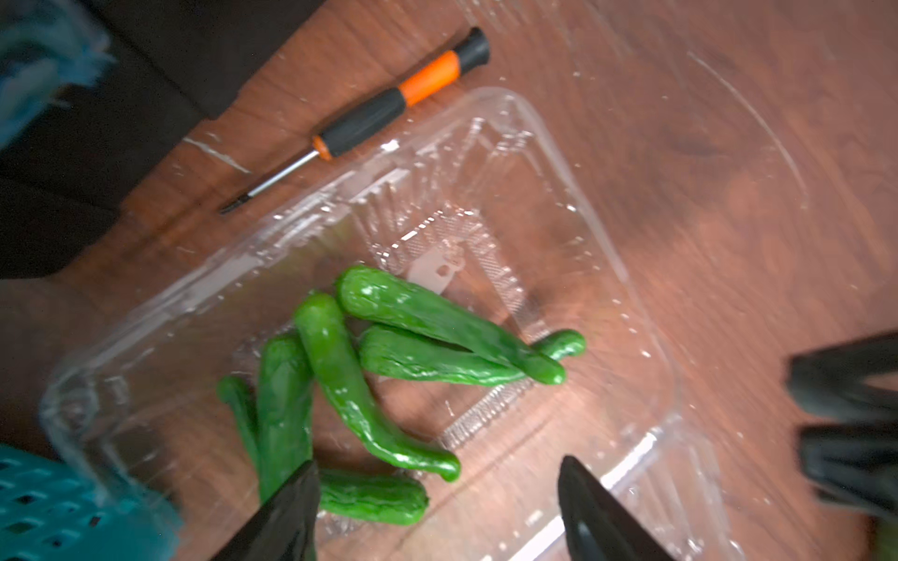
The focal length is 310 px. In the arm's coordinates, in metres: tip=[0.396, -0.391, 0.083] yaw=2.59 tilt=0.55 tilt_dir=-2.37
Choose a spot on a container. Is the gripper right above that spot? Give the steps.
Container: pixel (463, 209)
Going straight down, the gripper lands at: (426, 400)
Offset right in the image ~ 0.019 m
Offset up in the image ~ 0.091 m
Image right, in the arm's axes = (cos(yaw), sin(yaw)) = (cos(2.59), sin(2.59)) = (-0.852, 0.524)
Image up, in the arm's axes = (-sin(yaw), cos(yaw)) = (-0.524, -0.852)
Move = offset right * image right + offset up * image up = 0.019 * (-0.852, 0.524) + 0.091 * (-0.524, -0.852) = (-0.064, -0.068) m
Goal = tip + move = (0.396, -0.391) + (-0.064, -0.068) = (0.332, -0.459) m
Length of the move = sqrt((-0.064)**2 + (-0.068)**2) = 0.093 m
Lined up (within 0.02 m)? 0.093 >= 0.02, so no
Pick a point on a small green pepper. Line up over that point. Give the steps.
Small green pepper: pixel (388, 442)
Going straight down, the gripper lands at: (426, 400)
Offset right in the image ~ -0.018 m
Offset up in the image ~ -0.010 m
Image right, in the arm's axes = (cos(yaw), sin(yaw)) = (cos(2.59), sin(2.59)) = (-0.852, 0.524)
Image up, in the arm's axes = (-sin(yaw), cos(yaw)) = (-0.524, -0.852)
Move = offset right * image right + offset up * image up = -0.018 * (-0.852, 0.524) + (-0.010) * (-0.524, -0.852) = (0.021, -0.001) m
Goal = tip + move = (0.396, -0.391) + (0.021, -0.001) = (0.417, -0.392) m
Length of the move = sqrt(0.021**2 + (-0.001)**2) = 0.021 m
Lined up before the move (within 0.02 m)? 0.021 >= 0.02, so no
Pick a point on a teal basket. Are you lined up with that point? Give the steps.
Teal basket: pixel (117, 536)
Going straight down, the gripper lands at: (426, 400)
Offset right in the image ~ -0.118 m
Offset up in the image ~ -0.036 m
Image right, in the arm's axes = (cos(yaw), sin(yaw)) = (cos(2.59), sin(2.59)) = (-0.852, 0.524)
Image up, in the arm's axes = (-sin(yaw), cos(yaw)) = (-0.524, -0.852)
Move = offset right * image right + offset up * image up = -0.118 * (-0.852, 0.524) + (-0.036) * (-0.524, -0.852) = (0.119, -0.031) m
Goal = tip + move = (0.396, -0.391) + (0.119, -0.031) = (0.515, -0.422) m
Length of the move = sqrt(0.119**2 + (-0.031)**2) = 0.123 m
Lined up (within 0.02 m)? 0.123 >= 0.02, so no
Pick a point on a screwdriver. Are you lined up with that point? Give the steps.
Screwdriver: pixel (366, 119)
Going straight down, the gripper lands at: (426, 400)
Offset right in the image ~ -0.030 m
Offset up in the image ~ 0.125 m
Image right, in the arm's axes = (cos(yaw), sin(yaw)) = (cos(2.59), sin(2.59)) = (-0.852, 0.524)
Image up, in the arm's axes = (-sin(yaw), cos(yaw)) = (-0.524, -0.852)
Move = offset right * image right + offset up * image up = -0.030 * (-0.852, 0.524) + 0.125 * (-0.524, -0.852) = (-0.040, -0.122) m
Goal = tip + move = (0.396, -0.391) + (-0.040, -0.122) = (0.356, -0.513) m
Length of the move = sqrt((-0.040)**2 + (-0.122)**2) = 0.128 m
Lined up (within 0.02 m)? 0.128 >= 0.02, so no
